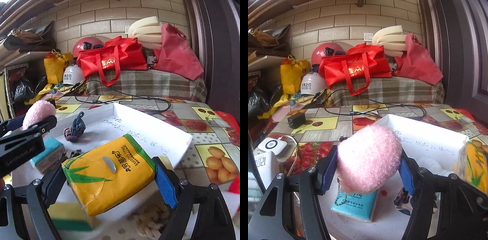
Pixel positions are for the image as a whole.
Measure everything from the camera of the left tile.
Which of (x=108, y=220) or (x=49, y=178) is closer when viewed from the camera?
(x=49, y=178)

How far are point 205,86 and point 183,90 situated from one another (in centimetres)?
15.9

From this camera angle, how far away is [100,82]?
2.159 feet

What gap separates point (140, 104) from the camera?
1.551ft

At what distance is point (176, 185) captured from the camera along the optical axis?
0.220 ft

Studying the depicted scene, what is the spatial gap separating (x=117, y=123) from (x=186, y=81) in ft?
1.58

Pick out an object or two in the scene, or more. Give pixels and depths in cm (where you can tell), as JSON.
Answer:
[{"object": "yellow tissue pack", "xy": [109, 174], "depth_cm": 8.2}, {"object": "fruit-print tablecloth", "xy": [213, 141]}, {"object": "white tray", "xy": [184, 145]}]

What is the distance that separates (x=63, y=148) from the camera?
19.9cm

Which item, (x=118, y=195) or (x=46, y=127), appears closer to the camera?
(x=118, y=195)

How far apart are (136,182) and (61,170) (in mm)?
61

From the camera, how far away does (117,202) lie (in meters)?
0.07

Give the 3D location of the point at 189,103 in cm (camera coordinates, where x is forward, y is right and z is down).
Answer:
(48.2, 32.8, -8.1)

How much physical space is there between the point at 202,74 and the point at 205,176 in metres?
0.56

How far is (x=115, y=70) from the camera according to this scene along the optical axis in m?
0.60

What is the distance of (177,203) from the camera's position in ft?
0.18

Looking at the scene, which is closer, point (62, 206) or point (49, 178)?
point (49, 178)

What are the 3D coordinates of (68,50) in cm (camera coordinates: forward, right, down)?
(87.4, -45.1, -64.6)

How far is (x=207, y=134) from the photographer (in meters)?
0.27
